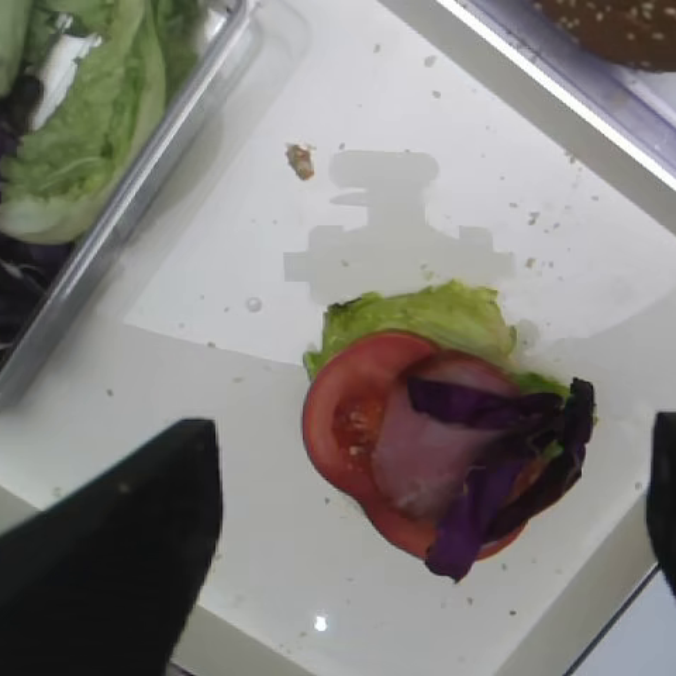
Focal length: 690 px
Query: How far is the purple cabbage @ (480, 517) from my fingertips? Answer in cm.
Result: The gap from the gripper tips to the purple cabbage @ (480, 517) is around 11.6 cm.
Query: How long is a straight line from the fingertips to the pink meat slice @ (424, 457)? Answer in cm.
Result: From the fingertips, the distance to the pink meat slice @ (424, 457) comes to 11.4 cm.
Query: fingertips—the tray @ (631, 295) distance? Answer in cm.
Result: The straight-line distance between the gripper tips and the tray @ (631, 295) is 16.8 cm.
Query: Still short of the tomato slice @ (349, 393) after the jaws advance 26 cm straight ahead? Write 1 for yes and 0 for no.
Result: 0
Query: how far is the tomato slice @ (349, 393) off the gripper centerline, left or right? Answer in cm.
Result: To line the gripper up with the tomato slice @ (349, 393), it needs to move 2.8 cm left.
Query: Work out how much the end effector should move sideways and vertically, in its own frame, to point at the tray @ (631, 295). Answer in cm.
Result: The sideways and vertical offset from the gripper's axis to the tray @ (631, 295) is 7.8 cm right and 2.3 cm down.
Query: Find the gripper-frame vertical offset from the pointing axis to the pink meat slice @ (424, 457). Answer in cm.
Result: The gripper's vertical error to the pink meat slice @ (424, 457), expressed in its own frame, is 6.2 cm down.
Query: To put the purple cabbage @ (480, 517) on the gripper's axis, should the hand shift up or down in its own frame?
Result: In the tool frame, the vertical direction toward the purple cabbage @ (480, 517) is down.
